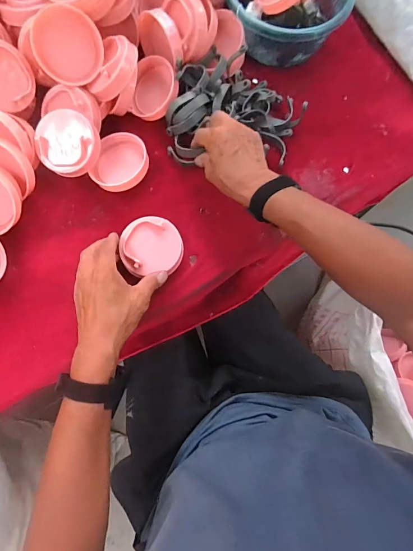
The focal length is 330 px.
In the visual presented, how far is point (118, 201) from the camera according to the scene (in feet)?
1.69

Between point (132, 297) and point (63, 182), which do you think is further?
point (63, 182)

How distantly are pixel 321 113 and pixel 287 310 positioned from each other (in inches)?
33.34

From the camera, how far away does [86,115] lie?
1.591 feet

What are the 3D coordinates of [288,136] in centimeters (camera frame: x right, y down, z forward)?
(13.6, -23.1, 54.1)

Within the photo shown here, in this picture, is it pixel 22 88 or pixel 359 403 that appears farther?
pixel 359 403

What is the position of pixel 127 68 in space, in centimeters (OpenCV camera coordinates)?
(-11.4, -29.9, 47.2)

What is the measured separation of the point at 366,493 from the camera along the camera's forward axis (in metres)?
0.27

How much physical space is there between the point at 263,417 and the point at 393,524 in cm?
24.6

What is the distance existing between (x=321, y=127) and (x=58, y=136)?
42.0 cm

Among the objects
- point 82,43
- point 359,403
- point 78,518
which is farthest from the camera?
point 359,403

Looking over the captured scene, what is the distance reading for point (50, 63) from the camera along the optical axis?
469 mm

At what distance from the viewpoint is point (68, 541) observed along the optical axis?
1.071 feet

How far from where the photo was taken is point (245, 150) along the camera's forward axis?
0.43 meters

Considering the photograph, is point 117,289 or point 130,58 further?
point 130,58

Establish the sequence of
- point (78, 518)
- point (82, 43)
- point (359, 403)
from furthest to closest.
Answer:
point (359, 403) → point (82, 43) → point (78, 518)

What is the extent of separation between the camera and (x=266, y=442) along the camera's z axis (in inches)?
15.70

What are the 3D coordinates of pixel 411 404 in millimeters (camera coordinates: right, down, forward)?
(375, 237, 599)

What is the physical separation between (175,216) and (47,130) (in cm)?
22.1

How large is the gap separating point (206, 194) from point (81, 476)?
16.03 inches

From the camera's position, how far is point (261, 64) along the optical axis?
0.58 m

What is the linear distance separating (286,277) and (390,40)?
805 millimetres

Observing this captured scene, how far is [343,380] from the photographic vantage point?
0.55 m
